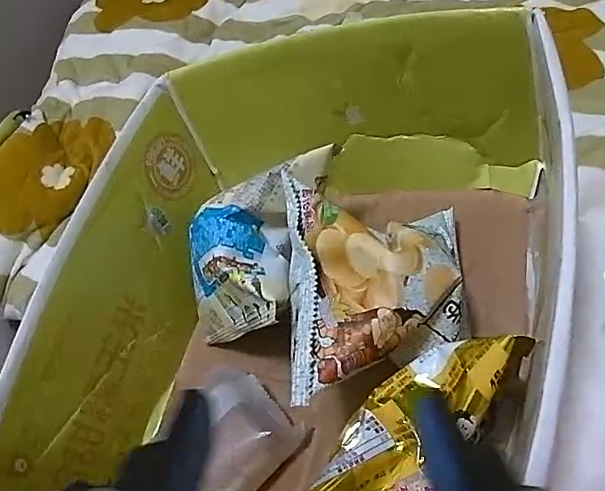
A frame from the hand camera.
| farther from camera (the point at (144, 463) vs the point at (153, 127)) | the point at (153, 127) |
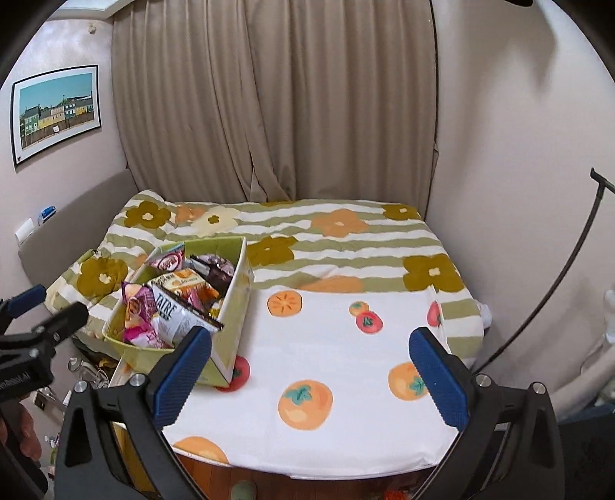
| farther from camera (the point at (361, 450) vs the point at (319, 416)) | the point at (319, 416) |
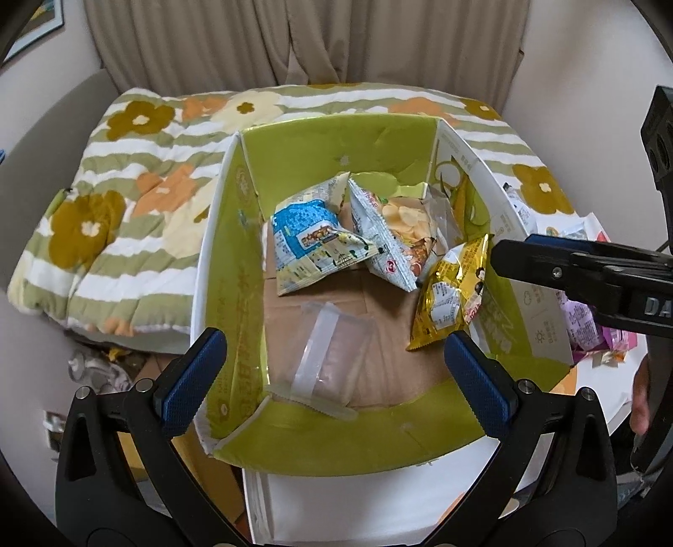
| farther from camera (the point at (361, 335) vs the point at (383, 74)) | the point at (383, 74) |
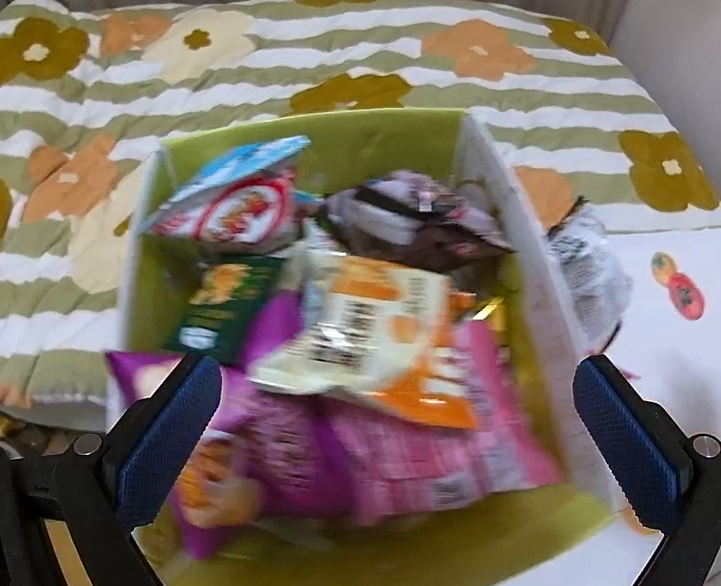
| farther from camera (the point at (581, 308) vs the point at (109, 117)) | the point at (109, 117) |
